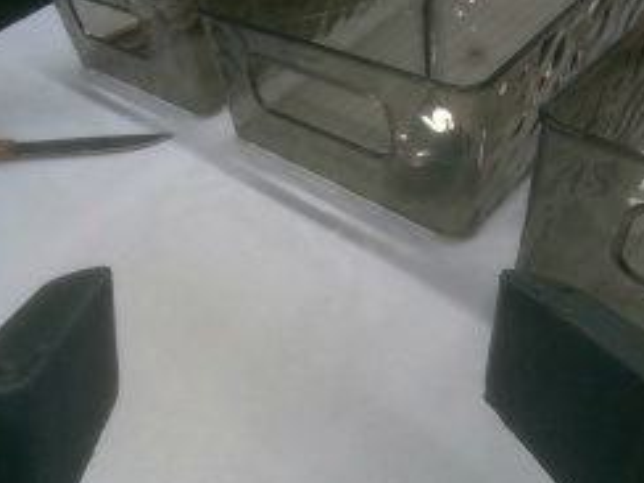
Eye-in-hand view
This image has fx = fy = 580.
- the point at (563, 133) depth (from camera) (cm): 18
- distance camera to the point at (481, 479) (cm): 19
- depth reading for the point at (159, 106) (cm): 36
- depth to the point at (352, 80) (cm): 23
- the point at (547, 141) vs the point at (410, 273) nearer: point at (547, 141)
